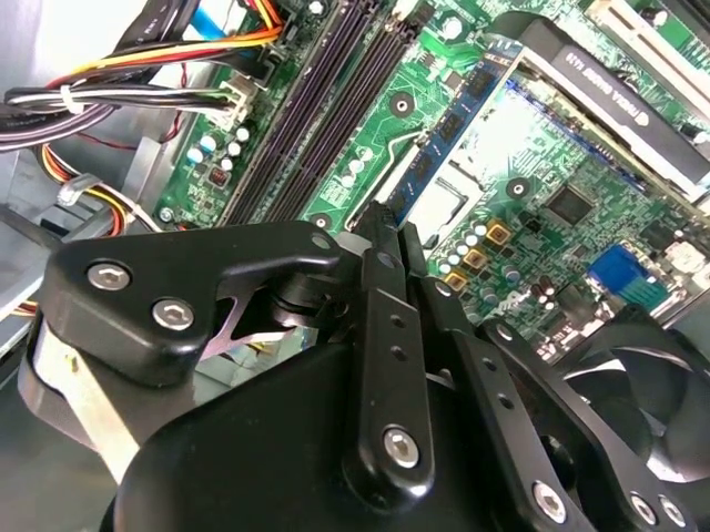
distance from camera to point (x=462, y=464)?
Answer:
76 millimeters
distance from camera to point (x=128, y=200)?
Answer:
227 millimeters
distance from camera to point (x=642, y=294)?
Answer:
224 millimeters
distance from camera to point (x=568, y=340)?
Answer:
269 millimeters
